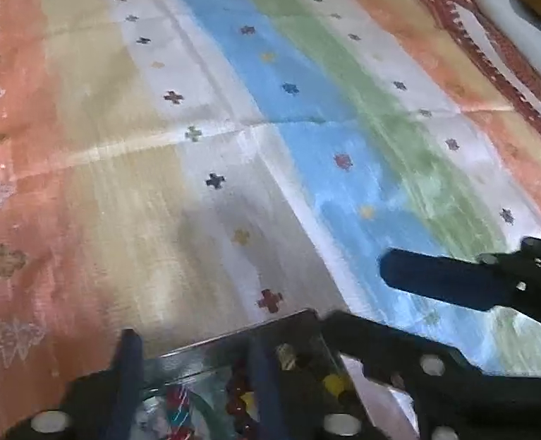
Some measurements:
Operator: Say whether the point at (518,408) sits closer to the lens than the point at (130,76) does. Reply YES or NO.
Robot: YES.
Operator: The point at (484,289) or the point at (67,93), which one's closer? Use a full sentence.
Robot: Of the point at (484,289) and the point at (67,93), the one nearer the lens is the point at (484,289).
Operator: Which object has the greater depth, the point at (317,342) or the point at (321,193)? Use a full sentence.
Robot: Measured from the camera, the farther of the point at (317,342) and the point at (321,193) is the point at (321,193).
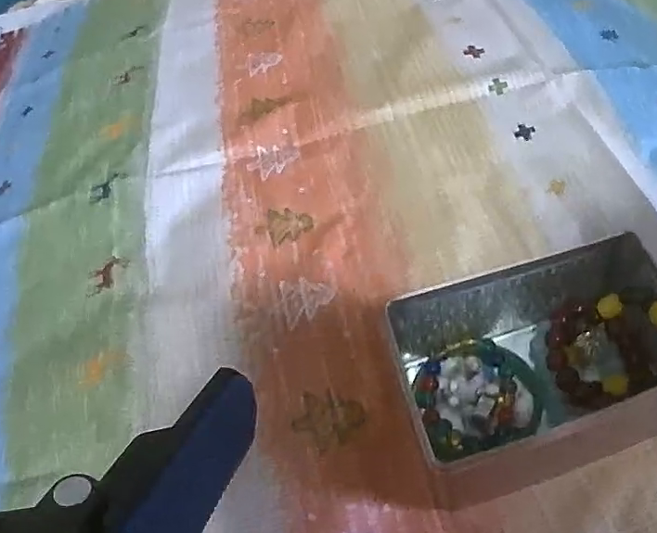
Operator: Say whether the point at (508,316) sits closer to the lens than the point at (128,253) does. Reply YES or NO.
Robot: YES.
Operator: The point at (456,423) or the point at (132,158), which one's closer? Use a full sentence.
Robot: Of the point at (456,423) and the point at (132,158), the one nearer the lens is the point at (456,423).
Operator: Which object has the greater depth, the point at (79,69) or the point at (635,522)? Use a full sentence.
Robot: Measured from the camera, the farther of the point at (79,69) and the point at (635,522) is the point at (79,69).
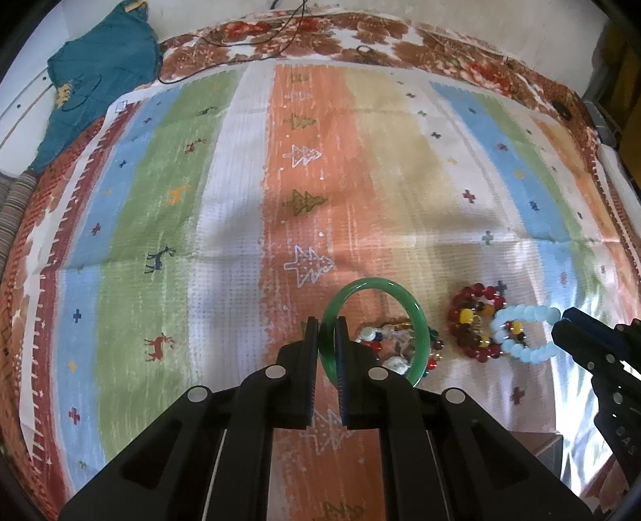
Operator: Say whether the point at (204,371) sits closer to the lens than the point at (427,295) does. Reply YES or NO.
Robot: YES.
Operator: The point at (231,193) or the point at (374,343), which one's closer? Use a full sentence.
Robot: Of the point at (231,193) and the point at (374,343), the one nearer the lens is the point at (374,343).
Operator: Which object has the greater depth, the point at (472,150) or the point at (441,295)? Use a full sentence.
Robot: Measured from the camera, the farther of the point at (472,150) and the point at (441,295) is the point at (472,150).
